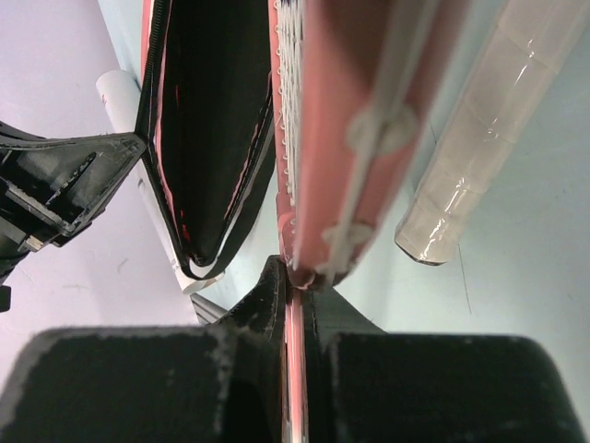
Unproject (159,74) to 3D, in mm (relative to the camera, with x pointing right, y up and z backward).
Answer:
(-92, 99, -236)

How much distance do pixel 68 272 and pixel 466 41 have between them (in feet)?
2.64

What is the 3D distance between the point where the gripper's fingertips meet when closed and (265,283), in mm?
40

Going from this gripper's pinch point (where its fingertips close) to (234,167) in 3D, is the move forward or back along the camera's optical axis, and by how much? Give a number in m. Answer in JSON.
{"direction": "forward", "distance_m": 0.147}

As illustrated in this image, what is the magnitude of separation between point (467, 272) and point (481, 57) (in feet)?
0.34

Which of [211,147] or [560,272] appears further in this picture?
[211,147]

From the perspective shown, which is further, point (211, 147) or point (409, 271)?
point (211, 147)

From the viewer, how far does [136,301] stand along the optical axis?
2.579ft

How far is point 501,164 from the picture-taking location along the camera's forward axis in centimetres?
13.9

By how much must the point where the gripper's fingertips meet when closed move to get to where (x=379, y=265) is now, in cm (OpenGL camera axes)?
(5.4, -1.1, -9.0)

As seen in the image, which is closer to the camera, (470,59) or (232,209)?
(470,59)

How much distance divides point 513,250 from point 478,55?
0.276 feet

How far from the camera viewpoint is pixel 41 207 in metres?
0.25

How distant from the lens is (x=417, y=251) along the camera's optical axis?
0.17 m

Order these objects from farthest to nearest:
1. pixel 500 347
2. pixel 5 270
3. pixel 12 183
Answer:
pixel 5 270 → pixel 12 183 → pixel 500 347

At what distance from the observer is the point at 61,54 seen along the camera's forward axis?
713mm

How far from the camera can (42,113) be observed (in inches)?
27.46

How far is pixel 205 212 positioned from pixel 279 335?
251 mm

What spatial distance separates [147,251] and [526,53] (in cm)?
80.5

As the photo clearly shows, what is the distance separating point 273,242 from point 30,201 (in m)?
0.20

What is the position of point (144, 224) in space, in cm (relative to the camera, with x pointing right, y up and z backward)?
(-34.2, -0.2, -79.3)

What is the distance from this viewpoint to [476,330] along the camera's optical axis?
0.19 meters

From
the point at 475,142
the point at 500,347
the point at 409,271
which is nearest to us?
the point at 500,347

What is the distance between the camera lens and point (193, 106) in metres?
0.27

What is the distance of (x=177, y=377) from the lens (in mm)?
31

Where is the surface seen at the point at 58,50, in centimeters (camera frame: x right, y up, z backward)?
(-48.0, 34.6, -71.0)

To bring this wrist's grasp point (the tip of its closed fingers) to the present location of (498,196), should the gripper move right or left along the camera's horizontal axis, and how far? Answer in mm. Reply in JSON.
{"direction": "right", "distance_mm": 88}
